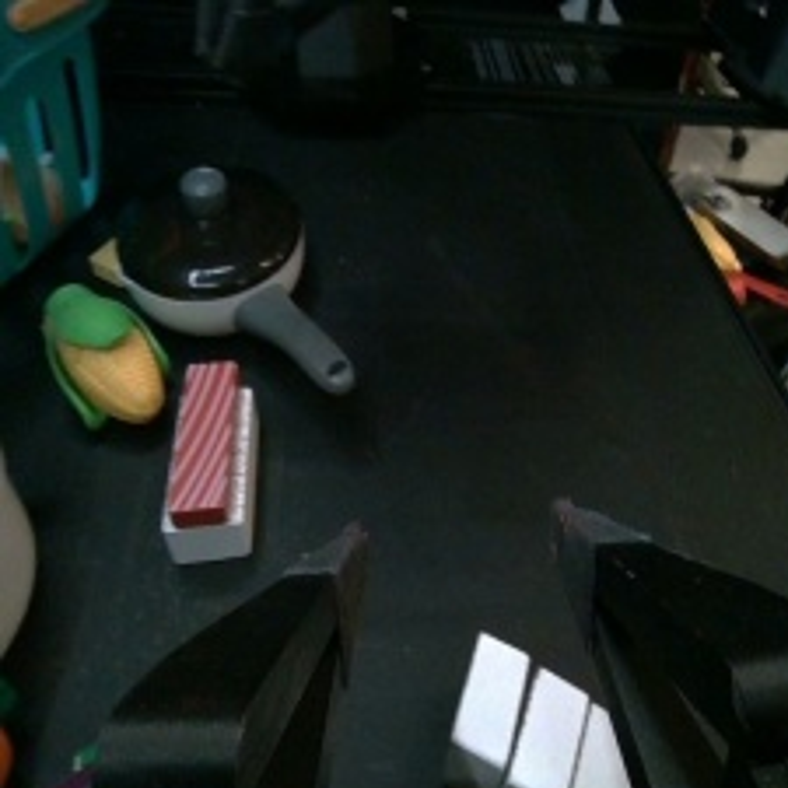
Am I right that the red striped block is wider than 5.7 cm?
Nope.

